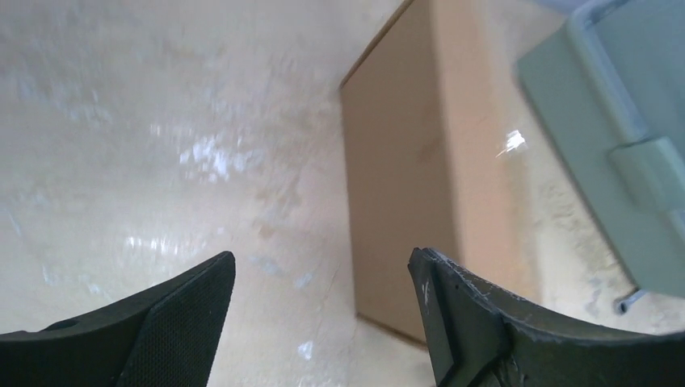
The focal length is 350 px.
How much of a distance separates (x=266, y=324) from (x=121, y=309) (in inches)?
10.87

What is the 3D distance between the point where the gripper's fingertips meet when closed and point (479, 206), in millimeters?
117

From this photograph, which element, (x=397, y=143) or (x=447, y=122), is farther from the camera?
(x=397, y=143)

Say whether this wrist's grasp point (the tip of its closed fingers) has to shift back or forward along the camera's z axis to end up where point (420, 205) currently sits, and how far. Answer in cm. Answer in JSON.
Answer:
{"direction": "forward", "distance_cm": 10.3}

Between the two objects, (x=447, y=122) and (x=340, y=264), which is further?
(x=340, y=264)

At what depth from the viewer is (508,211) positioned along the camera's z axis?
226 millimetres

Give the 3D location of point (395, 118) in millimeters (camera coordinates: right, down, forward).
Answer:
(38, -64, 282)

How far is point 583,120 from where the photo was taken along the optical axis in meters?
0.439

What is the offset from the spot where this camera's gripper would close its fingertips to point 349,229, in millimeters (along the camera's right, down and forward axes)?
(10, 12, 233)

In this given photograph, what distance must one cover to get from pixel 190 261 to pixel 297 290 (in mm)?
107

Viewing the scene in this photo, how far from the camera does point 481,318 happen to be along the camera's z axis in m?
0.084

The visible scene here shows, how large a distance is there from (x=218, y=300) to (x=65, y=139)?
28.4 cm

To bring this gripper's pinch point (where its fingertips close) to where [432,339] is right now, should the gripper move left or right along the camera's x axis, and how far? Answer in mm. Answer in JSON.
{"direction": "right", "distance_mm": 38}

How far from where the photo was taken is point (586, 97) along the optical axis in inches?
16.53

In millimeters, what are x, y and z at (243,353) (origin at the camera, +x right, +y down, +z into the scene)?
(-99, 150, 328)

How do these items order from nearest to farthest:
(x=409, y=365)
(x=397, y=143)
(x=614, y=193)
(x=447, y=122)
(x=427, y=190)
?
1. (x=447, y=122)
2. (x=427, y=190)
3. (x=397, y=143)
4. (x=409, y=365)
5. (x=614, y=193)

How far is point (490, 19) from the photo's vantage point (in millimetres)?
499

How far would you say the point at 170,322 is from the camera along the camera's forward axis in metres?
0.088

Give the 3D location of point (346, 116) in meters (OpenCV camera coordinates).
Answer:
(-0.002, -0.089, 0.385)

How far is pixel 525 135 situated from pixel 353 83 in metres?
0.281

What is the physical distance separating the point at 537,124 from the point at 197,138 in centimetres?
45.6

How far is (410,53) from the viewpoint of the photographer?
25.5 centimetres

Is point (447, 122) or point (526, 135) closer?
point (447, 122)

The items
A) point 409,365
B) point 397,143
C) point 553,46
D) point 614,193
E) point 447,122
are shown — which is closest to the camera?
point 447,122

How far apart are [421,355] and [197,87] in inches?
14.79

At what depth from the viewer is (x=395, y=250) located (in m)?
0.288

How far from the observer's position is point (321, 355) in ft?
1.159
